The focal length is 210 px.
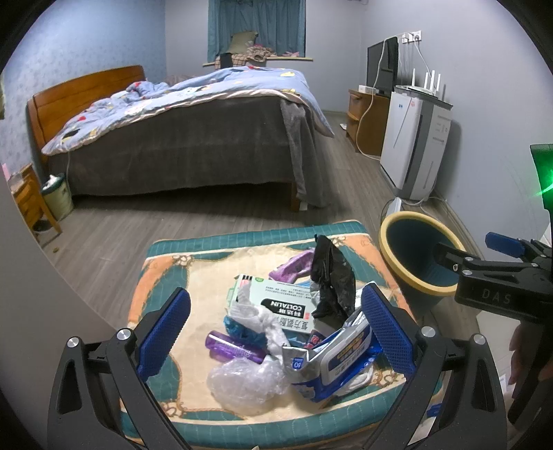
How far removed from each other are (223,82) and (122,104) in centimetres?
126.5

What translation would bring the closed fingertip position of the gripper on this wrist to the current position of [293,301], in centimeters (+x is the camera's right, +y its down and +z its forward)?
(2.4, 7.2, 17.1)

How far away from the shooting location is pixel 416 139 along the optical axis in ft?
2.704

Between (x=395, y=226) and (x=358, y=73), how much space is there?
2.984 metres

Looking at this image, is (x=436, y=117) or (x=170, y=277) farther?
(x=436, y=117)

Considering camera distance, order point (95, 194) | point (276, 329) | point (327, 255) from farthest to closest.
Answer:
point (95, 194)
point (327, 255)
point (276, 329)

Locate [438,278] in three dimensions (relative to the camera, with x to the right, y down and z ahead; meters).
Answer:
(0.453, 0.138, 0.459)

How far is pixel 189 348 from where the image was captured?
0.918 ft

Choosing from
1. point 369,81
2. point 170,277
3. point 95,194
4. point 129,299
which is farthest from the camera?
point 369,81

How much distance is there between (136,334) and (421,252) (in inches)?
26.02

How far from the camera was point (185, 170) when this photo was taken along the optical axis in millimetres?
855

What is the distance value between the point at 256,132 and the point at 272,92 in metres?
0.163

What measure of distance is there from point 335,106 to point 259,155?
2640 millimetres

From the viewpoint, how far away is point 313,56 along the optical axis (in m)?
2.259

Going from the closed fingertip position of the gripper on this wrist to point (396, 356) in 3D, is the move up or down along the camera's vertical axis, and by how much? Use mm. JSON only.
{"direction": "down", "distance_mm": 19}

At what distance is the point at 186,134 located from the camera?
76.8cm

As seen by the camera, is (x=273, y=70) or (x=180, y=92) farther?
(x=273, y=70)

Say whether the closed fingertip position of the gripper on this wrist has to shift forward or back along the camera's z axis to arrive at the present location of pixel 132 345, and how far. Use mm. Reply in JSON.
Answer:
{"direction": "back", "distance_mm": 72}

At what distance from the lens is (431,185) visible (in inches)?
37.82

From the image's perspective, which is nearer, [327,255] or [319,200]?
[327,255]

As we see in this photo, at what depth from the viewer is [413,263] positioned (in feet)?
1.790

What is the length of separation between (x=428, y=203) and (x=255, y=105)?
1068 millimetres

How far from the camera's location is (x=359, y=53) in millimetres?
2078

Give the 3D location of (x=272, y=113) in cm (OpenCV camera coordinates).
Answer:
(-1.6, -42.0, 69.7)

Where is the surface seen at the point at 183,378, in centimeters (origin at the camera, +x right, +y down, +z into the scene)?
(-14.0, 22.5, 24.0)

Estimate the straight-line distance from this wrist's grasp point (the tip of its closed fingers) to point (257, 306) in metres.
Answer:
0.160

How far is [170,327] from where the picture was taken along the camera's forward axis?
0.083 m
